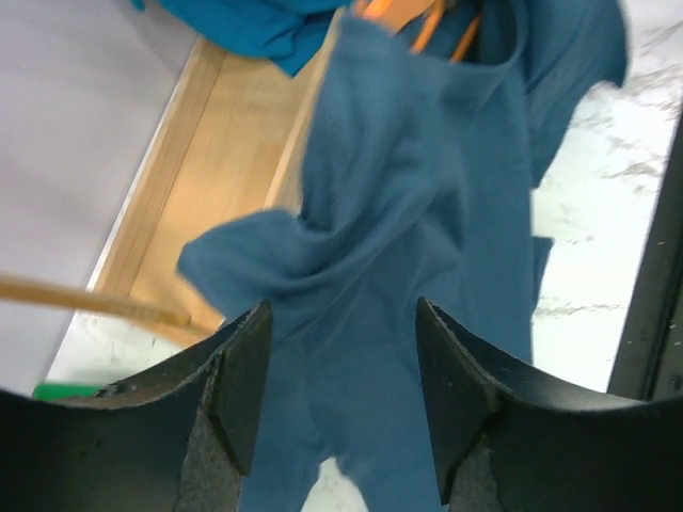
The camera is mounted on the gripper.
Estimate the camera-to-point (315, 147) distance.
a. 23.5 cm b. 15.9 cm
b.
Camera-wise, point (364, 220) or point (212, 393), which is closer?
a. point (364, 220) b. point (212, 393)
b.
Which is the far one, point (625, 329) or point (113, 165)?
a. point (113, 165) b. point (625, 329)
a.
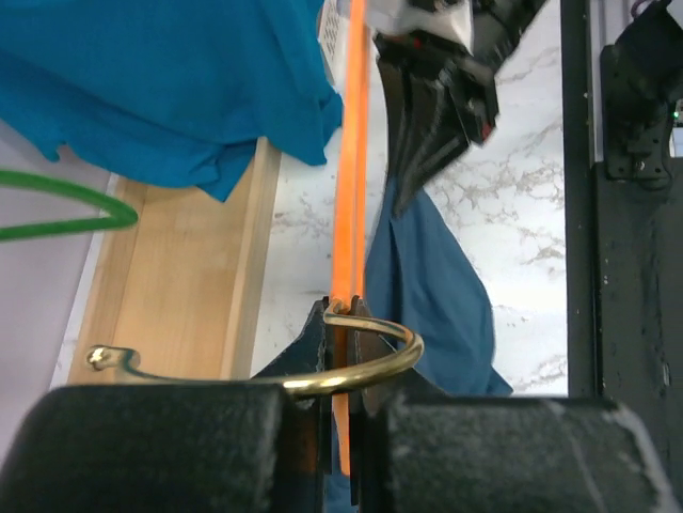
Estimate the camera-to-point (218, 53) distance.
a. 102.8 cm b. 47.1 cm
b.
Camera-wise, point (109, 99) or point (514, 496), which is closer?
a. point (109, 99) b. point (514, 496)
b.
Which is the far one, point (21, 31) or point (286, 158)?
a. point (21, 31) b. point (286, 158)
b.
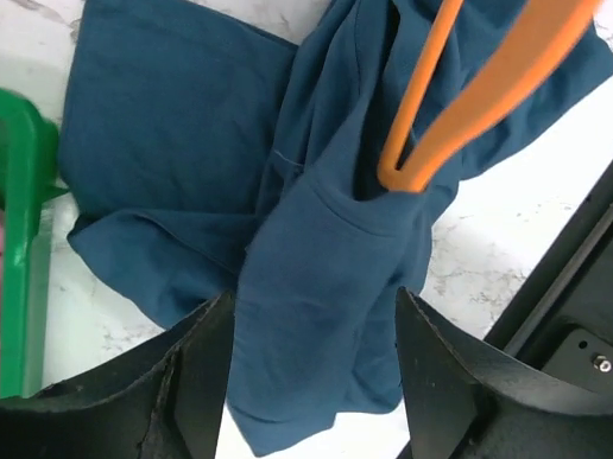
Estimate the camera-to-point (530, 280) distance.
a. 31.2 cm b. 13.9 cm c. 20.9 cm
a.
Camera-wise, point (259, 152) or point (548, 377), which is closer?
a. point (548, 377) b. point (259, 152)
a.
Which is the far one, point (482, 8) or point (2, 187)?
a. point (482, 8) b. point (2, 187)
b.
